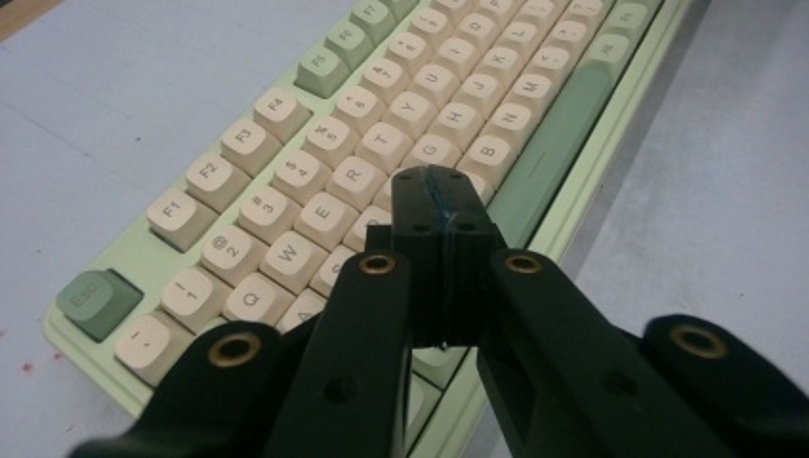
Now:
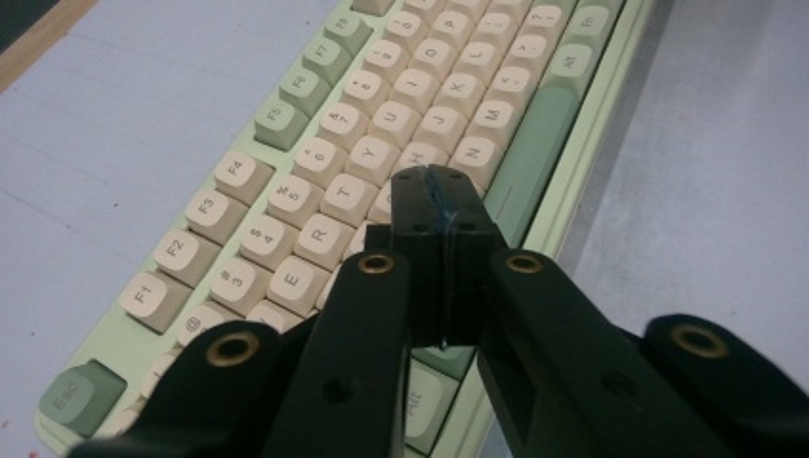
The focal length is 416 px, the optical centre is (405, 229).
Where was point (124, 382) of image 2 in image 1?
[142, 293]
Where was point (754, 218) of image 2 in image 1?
[766, 213]
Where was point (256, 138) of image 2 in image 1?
[297, 83]
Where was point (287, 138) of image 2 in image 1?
[328, 86]
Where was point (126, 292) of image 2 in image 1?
[155, 205]
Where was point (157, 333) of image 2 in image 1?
[179, 251]
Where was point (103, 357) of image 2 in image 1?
[122, 268]
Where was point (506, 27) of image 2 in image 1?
[549, 12]
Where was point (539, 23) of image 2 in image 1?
[580, 12]
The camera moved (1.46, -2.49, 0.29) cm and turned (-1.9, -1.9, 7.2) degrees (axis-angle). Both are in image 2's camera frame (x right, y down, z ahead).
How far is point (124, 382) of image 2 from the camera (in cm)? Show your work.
Match in image 1: (142, 293)
Lens distortion: small
Without the rotation = (142, 293) rotated by (1.9, 1.9, -7.2) degrees = (171, 309)
Parallax in y = 309 - 382 = -73 px
Pixels from centre = 309 - 229 = 80 px
Depth = (focal length · move down - pixels from centre · move ahead) / parallax = (416 · (-2.49) - 80 · 0.29) / (-73) = (-1035.84 - 23.2) / (-73) = -1059.04 / (-73) = 14.5 cm
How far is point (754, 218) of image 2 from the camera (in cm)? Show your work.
Match in image 1: (766, 213)
Lens distortion: small
Without the rotation = (766, 213) rotated by (1.9, 1.9, -7.2) degrees = (786, 151)
Parallax in y = 151 - 218 = -67 px
Pixels from centre = 151 - 229 = -78 px
Depth = (focal length · move down - pixels from centre · move ahead) / parallax = (416 · (-2.49) - (-78) · 0.29) / (-67) = (-1035.84 - (-22.62)) / (-67) = -1013.22 / (-67) = 15.1 cm
